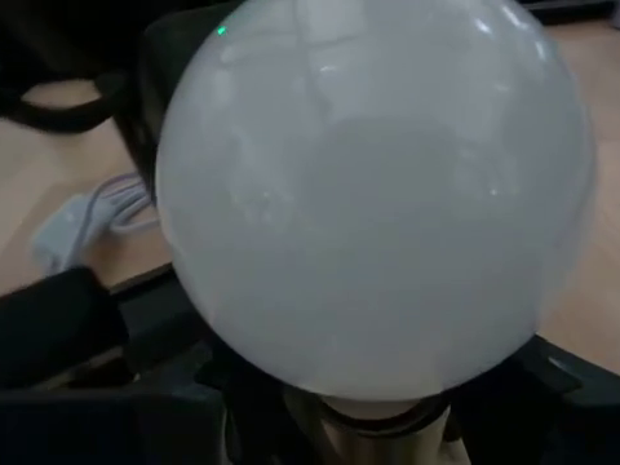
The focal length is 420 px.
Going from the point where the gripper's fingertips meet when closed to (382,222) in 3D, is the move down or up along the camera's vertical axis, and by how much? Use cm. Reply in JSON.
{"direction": "up", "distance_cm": 2.0}

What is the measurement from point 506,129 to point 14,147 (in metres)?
0.43

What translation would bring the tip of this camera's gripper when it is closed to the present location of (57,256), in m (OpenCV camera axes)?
(-0.162, -0.005, 0.142)

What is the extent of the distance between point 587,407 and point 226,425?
48mm

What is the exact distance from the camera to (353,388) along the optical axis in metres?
0.06

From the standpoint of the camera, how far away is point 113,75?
0.14m

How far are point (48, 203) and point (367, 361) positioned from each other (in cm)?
31.5

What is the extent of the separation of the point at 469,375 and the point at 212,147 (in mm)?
51

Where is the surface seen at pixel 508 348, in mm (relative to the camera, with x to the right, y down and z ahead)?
(30, 18, 64)

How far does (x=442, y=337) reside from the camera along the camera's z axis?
0.06 metres

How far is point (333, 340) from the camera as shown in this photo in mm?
59

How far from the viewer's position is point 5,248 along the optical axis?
0.27 m

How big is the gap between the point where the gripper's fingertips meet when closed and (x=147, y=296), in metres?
0.06

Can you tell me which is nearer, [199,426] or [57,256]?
[199,426]

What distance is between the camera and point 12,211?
0.30m

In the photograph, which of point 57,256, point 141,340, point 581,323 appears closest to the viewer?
point 141,340

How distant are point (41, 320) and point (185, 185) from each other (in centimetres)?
7.5

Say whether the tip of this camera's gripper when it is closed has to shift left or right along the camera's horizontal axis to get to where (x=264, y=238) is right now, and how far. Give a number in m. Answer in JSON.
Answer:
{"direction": "left", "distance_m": 0.019}

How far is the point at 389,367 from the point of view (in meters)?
0.06

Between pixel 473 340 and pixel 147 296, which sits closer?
pixel 473 340

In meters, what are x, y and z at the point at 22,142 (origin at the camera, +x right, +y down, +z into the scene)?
(-0.256, -0.080, 0.378)

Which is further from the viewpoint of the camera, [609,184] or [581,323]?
[609,184]

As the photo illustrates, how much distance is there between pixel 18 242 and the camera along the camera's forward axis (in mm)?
275

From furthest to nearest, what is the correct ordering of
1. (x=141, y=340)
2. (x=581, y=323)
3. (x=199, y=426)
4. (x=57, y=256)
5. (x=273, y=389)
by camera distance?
(x=57, y=256) > (x=581, y=323) > (x=141, y=340) > (x=273, y=389) > (x=199, y=426)

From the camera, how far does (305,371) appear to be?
63 millimetres

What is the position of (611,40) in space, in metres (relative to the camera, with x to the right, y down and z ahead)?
(0.307, -0.195, 0.418)

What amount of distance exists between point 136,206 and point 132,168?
0.06 meters
